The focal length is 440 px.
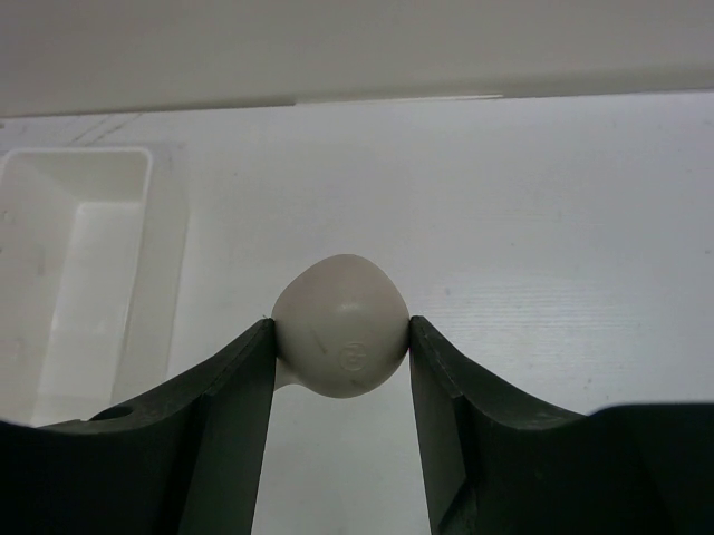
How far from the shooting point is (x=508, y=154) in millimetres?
444

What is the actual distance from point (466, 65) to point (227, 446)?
16.94 inches

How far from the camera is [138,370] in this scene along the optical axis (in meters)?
0.370

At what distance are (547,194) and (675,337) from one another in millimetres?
169

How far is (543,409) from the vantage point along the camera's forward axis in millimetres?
73

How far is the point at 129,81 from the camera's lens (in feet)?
1.499

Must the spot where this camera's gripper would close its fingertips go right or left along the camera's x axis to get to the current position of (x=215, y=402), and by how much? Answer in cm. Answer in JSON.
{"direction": "left", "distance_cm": 2.2}

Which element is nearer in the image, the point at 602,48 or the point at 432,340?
the point at 432,340

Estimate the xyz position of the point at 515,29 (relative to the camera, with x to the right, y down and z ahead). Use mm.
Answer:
(136, -209, 378)

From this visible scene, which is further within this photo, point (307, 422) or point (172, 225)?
point (172, 225)

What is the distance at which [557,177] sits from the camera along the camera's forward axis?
43.2cm

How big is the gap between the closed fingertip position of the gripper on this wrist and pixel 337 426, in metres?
0.270

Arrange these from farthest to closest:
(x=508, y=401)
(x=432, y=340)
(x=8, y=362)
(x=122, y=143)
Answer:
(x=122, y=143) > (x=8, y=362) > (x=432, y=340) > (x=508, y=401)

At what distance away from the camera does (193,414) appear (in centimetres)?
7.4

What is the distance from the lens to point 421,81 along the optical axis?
1.475ft

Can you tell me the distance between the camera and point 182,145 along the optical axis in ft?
1.591

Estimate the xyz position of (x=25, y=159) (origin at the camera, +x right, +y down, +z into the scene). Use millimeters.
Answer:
(-305, -101, 398)

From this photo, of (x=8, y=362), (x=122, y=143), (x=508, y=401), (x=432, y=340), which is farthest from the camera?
(x=122, y=143)

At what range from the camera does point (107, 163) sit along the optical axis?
0.398m

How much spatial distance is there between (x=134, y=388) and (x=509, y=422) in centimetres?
37.6

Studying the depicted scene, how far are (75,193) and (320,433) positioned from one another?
350mm

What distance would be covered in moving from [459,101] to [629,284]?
247mm

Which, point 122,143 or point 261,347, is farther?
point 122,143

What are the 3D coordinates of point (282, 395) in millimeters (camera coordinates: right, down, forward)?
(-70, 114, 403)

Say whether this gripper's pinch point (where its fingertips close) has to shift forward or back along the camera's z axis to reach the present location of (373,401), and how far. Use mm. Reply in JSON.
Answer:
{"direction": "forward", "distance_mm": 244}

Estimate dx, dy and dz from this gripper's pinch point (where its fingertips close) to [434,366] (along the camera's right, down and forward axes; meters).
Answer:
(0.022, 0.002, -0.050)

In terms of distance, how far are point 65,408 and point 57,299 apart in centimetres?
11.0
